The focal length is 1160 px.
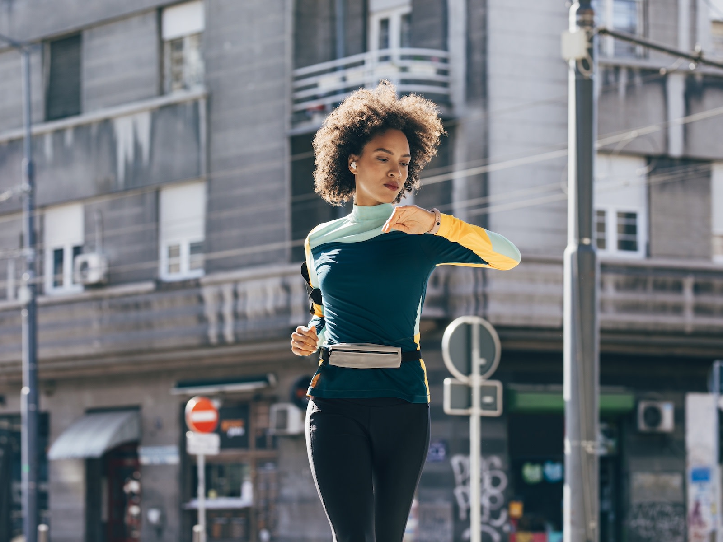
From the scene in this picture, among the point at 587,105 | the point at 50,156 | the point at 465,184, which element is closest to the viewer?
the point at 587,105

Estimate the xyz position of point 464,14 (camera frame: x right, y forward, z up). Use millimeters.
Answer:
(1672, 18743, 4153)

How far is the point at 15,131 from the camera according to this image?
2431 cm

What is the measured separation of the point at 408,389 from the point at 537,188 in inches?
607

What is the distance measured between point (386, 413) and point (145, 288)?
1864 centimetres

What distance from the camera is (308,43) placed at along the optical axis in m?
20.3

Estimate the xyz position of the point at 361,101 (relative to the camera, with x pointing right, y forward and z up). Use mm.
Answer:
(-1, 3727, 546)

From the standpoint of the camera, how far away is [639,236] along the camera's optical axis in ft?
63.2

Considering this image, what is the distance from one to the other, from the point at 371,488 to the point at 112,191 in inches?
783

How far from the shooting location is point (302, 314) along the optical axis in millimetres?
19098

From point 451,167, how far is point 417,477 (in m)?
15.5

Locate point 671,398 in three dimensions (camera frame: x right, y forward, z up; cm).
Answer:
(531, 1984, -219)

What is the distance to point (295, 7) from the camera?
20.2 m

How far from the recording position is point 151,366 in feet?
72.5

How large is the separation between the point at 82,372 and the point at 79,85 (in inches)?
231

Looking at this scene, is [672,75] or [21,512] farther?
[21,512]

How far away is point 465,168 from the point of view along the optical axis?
18.6m

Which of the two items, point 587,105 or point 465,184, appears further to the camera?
point 465,184

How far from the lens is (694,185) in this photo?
64.2ft

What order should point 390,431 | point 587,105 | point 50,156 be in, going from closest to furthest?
point 390,431
point 587,105
point 50,156

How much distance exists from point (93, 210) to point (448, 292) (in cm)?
828

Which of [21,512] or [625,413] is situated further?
[21,512]

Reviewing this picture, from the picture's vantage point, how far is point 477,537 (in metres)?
10.6
